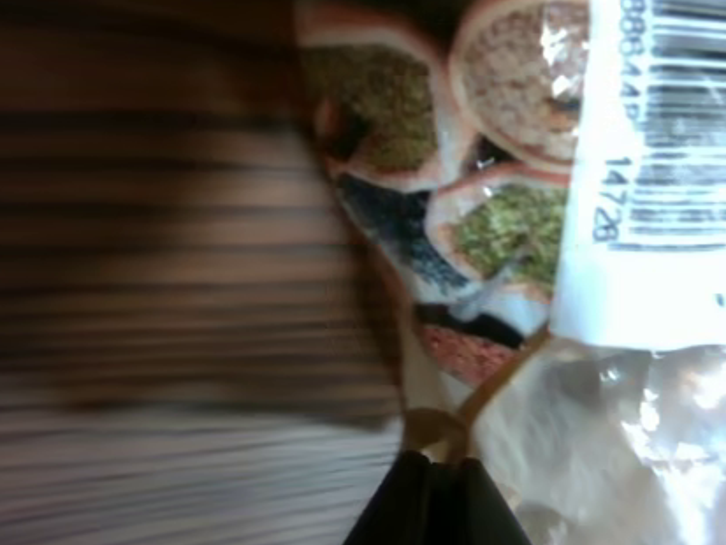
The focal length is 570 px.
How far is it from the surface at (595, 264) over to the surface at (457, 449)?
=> 4.1 centimeters
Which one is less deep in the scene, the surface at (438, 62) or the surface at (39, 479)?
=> The surface at (438, 62)
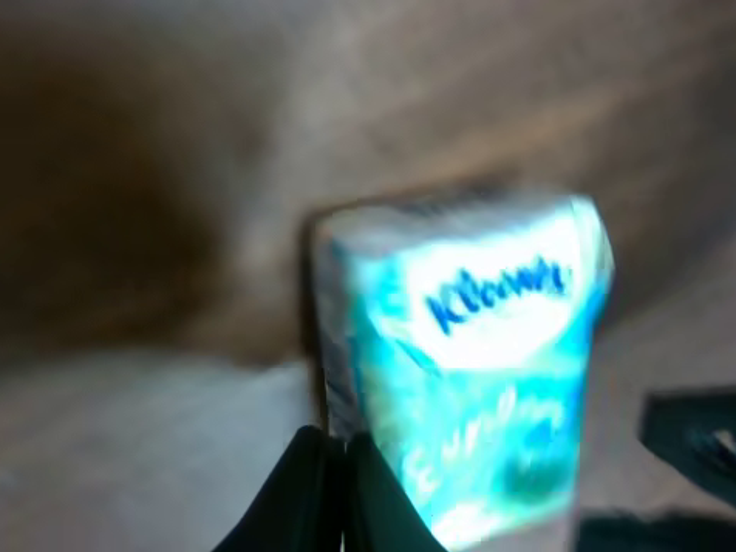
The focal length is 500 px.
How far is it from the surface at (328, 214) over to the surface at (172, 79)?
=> 3.7 centimeters
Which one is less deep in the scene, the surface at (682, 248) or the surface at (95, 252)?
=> The surface at (95, 252)
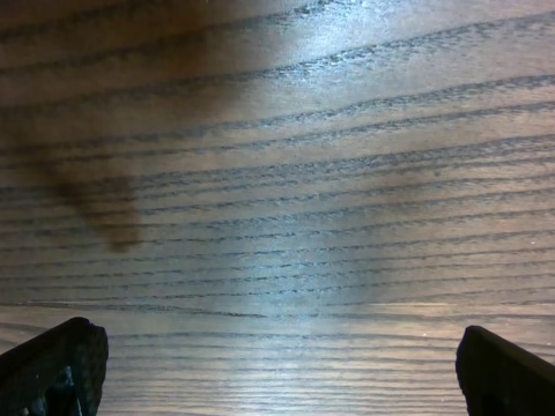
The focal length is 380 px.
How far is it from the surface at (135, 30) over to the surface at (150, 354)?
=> 10.4 centimeters
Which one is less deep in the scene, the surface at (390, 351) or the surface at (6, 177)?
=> The surface at (6, 177)
